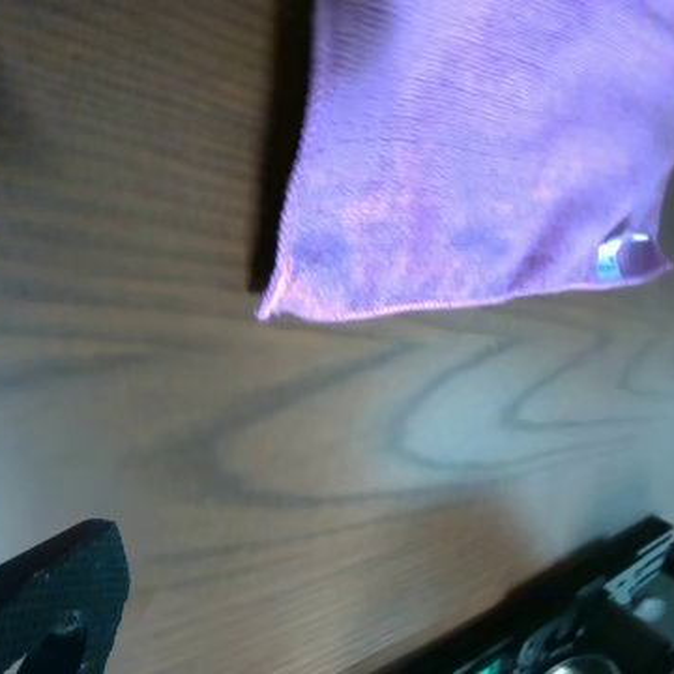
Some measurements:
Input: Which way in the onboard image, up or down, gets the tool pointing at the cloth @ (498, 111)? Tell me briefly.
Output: Up, as the camera sees it.
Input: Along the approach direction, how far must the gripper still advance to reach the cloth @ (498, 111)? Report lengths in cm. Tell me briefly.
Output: About 19.7 cm.
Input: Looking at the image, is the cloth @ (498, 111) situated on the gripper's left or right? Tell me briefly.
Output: Going by the photo, right.
